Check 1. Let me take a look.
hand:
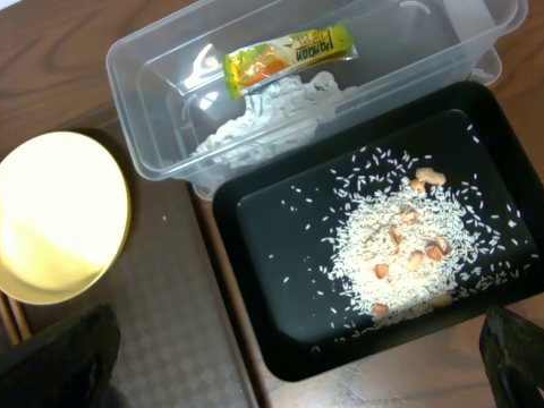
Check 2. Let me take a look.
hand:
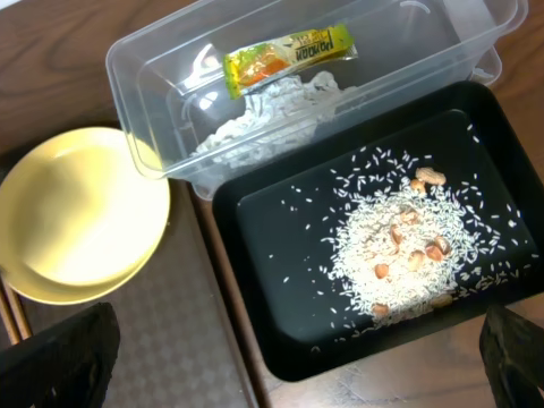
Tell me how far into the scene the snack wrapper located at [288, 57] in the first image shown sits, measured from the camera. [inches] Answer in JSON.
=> {"value_in": 14.4}
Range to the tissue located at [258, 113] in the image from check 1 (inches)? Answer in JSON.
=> {"value_in": 14.6}
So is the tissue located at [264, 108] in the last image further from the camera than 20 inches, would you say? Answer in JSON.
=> {"value": false}
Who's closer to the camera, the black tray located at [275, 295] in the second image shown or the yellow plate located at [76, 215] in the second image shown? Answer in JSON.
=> {"value": "black tray"}
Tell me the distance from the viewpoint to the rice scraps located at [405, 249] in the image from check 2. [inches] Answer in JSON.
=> {"value_in": 13.2}
